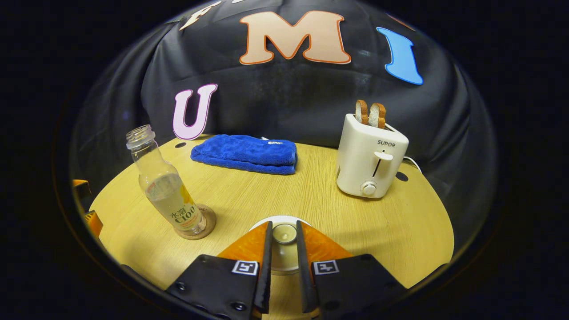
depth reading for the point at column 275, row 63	15.2 in
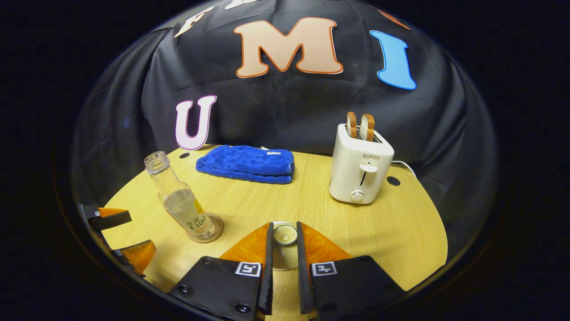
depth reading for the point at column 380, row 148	9.9 in
